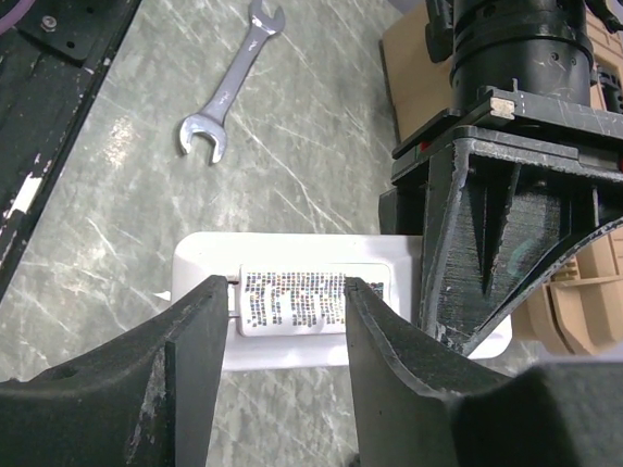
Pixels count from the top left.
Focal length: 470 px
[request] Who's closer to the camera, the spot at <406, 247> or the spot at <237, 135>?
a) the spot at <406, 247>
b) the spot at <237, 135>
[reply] a
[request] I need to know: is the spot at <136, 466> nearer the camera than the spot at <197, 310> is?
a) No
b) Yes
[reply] b
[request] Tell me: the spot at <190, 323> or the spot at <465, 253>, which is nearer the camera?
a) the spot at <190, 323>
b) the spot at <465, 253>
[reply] a
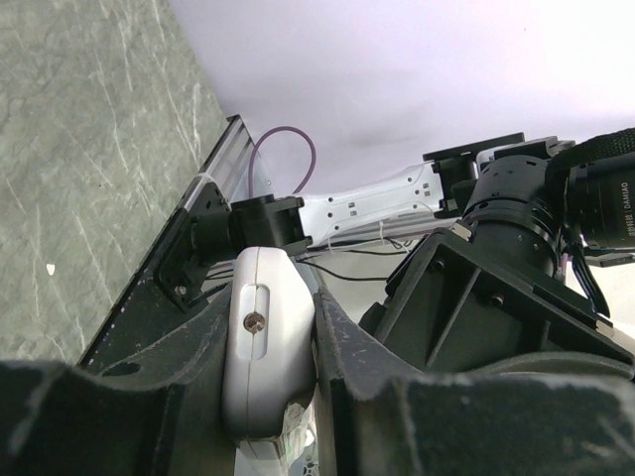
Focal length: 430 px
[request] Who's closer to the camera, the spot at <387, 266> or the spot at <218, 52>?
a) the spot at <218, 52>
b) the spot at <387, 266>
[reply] a
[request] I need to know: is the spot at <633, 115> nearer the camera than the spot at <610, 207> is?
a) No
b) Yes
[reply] a
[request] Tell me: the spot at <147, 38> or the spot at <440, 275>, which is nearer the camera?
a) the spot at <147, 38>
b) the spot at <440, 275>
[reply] b
